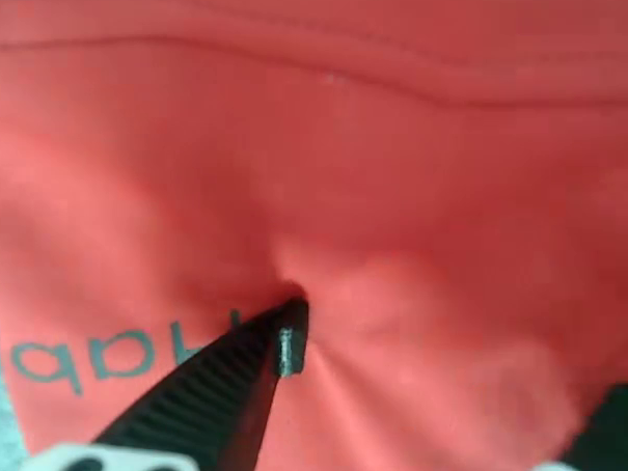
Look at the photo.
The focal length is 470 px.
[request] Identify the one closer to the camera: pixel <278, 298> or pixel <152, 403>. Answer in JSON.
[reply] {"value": "pixel <152, 403>"}
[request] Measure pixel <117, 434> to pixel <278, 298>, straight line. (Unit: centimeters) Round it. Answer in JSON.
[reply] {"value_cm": 6}
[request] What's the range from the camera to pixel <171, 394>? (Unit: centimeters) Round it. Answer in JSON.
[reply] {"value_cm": 9}
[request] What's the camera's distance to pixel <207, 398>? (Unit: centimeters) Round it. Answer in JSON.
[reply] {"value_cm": 9}
